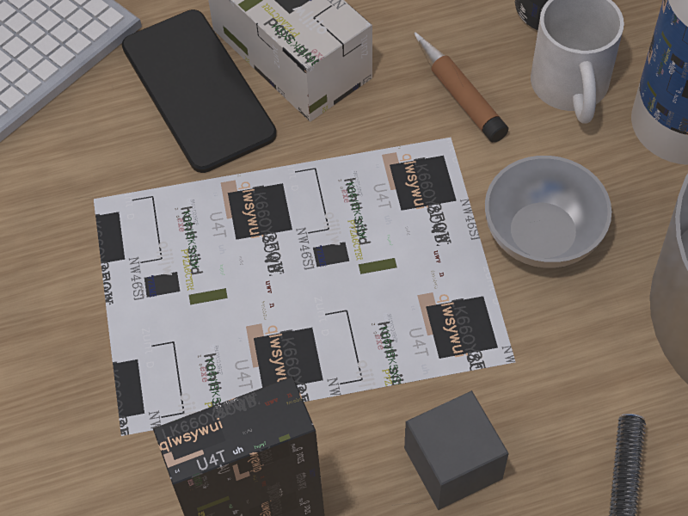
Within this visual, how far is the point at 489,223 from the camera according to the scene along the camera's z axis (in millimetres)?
1000

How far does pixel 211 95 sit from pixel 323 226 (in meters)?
0.158

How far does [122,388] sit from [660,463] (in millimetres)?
397

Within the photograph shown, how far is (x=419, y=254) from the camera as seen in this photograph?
40.57 inches

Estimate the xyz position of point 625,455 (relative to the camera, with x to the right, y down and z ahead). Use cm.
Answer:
(19.6, 13.8, 91.5)

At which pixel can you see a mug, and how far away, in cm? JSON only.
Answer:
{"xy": [572, 69], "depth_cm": 105.0}

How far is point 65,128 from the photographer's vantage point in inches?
43.28

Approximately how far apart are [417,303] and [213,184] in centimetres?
19.7

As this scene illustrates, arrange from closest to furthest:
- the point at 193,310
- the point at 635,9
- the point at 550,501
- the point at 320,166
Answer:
the point at 550,501 < the point at 193,310 < the point at 320,166 < the point at 635,9

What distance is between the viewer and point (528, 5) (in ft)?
3.674

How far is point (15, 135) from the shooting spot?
43.19 inches

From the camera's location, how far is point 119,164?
42.52 inches

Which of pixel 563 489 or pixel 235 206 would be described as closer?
pixel 563 489

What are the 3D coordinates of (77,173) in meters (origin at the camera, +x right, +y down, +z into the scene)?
(-0.218, -0.070, 1.077)

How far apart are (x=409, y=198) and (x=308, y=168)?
87mm

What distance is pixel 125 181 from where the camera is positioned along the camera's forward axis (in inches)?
42.19

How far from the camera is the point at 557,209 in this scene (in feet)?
3.427

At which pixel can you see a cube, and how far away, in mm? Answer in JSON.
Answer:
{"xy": [455, 450], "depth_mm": 893}

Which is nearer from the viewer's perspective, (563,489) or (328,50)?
(563,489)
